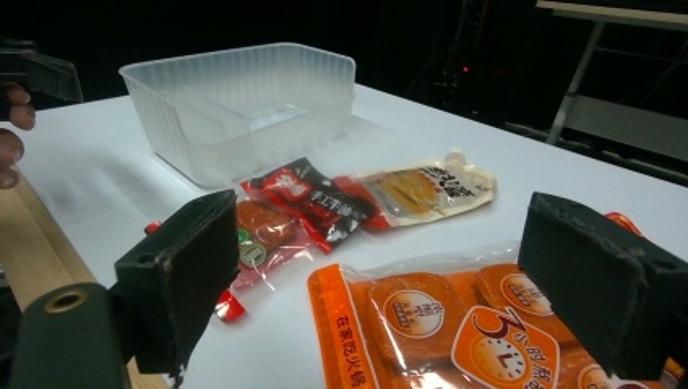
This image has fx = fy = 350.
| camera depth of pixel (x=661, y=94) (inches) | 57.9 |
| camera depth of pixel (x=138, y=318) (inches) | 2.5 |
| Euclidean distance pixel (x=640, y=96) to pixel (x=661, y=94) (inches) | 2.6 |
